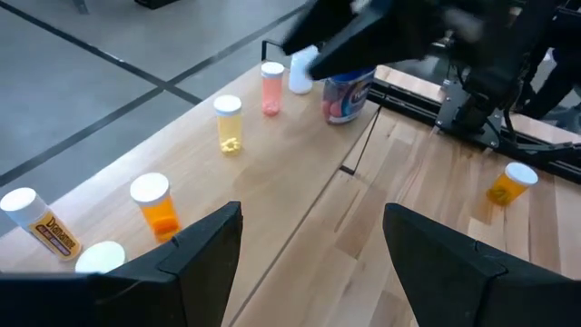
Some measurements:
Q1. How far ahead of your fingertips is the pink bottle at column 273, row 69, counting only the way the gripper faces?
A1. 26.4 cm

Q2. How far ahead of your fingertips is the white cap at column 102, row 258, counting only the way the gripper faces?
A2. 4.9 cm

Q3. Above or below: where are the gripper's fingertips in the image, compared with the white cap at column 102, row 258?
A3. Above

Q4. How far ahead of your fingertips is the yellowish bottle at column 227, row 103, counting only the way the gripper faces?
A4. 19.6 cm

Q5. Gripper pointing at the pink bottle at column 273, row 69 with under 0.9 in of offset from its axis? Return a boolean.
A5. False

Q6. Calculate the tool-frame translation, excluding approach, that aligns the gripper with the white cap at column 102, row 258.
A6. 12.5 cm to the left, 5.7 cm down

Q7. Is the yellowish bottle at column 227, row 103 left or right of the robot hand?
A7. Left

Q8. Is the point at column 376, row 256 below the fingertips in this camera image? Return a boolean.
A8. True

